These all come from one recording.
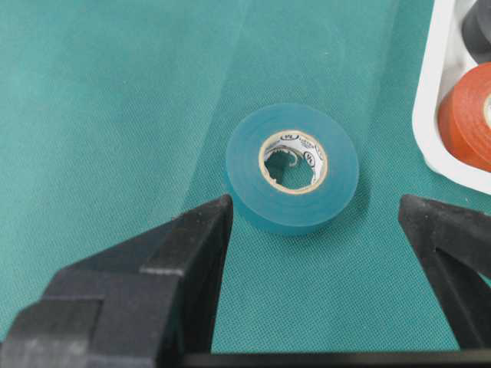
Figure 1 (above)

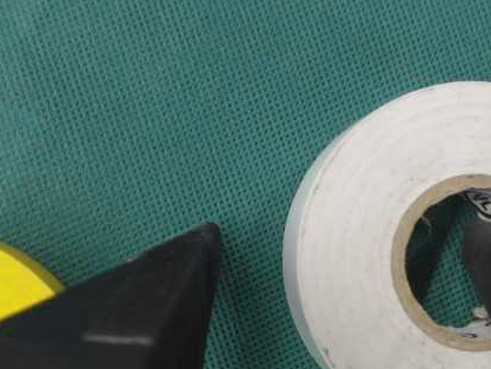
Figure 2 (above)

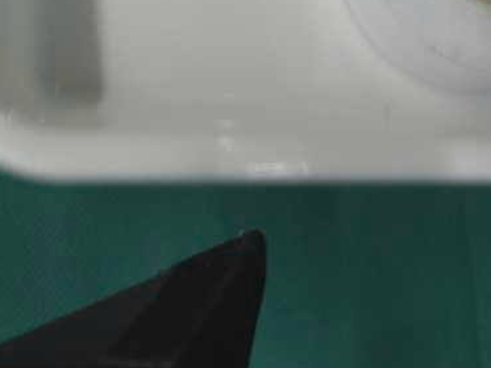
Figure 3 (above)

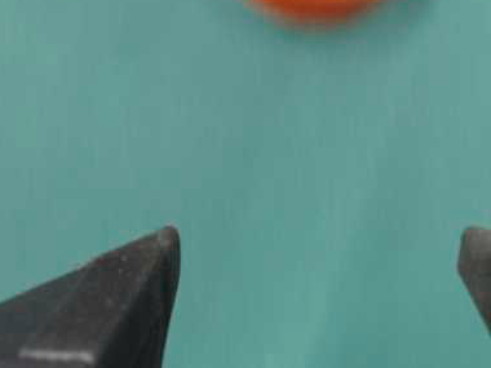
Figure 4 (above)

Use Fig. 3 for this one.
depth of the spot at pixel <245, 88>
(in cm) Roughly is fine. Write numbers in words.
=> twenty-four centimetres
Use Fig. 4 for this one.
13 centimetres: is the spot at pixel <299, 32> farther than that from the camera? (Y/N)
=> Y
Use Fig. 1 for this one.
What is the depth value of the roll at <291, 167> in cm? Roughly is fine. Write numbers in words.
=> twenty-eight centimetres
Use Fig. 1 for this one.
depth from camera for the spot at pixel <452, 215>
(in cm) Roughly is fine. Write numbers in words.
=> thirteen centimetres
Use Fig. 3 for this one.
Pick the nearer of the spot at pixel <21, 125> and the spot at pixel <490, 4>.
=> the spot at pixel <21, 125>
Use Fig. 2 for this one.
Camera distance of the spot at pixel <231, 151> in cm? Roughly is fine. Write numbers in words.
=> eighteen centimetres
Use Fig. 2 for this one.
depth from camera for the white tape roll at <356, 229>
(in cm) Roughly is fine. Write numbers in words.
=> sixteen centimetres
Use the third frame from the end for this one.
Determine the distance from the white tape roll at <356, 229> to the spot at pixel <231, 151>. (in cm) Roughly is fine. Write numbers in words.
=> four centimetres
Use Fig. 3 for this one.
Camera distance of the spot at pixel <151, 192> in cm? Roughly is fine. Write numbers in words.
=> twenty-three centimetres
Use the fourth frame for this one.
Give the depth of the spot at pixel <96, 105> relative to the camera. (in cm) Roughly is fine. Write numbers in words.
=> twenty-six centimetres
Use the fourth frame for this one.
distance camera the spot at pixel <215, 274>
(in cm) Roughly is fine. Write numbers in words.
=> twenty-five centimetres
